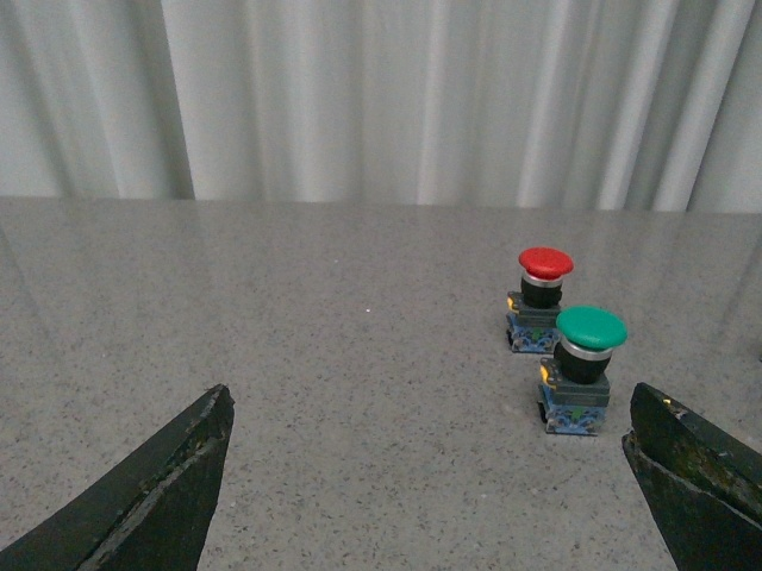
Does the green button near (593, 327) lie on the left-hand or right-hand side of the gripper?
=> The green button near (593, 327)? right.
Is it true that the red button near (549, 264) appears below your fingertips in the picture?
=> No.
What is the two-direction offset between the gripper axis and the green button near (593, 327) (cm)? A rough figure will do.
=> It's 11 cm right and 8 cm down in the gripper's frame.
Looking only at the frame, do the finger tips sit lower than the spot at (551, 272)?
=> Yes.
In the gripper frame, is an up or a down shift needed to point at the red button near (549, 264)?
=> In gripper coordinates, pointing straight at the red button near (549, 264) requires the gripper to move down.
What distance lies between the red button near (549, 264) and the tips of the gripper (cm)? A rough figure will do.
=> Close to 26 cm.
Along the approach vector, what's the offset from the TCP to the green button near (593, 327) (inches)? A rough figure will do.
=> Around 5 in to go.
